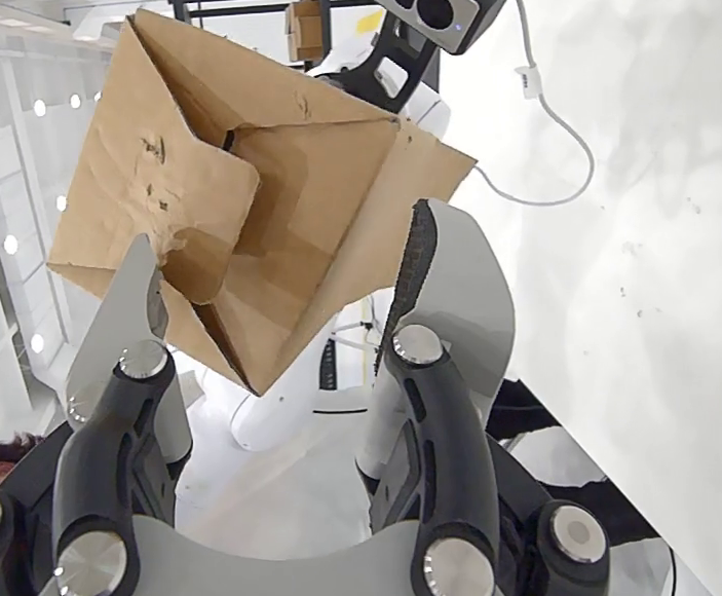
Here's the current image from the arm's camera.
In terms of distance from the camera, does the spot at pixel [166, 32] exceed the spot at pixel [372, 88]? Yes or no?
no
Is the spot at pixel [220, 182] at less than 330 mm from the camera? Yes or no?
yes
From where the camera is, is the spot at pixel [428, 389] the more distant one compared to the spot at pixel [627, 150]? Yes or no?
no
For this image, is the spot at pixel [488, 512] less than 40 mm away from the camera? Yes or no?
no
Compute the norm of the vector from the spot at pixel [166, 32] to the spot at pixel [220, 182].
48 mm
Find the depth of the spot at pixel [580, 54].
399 mm
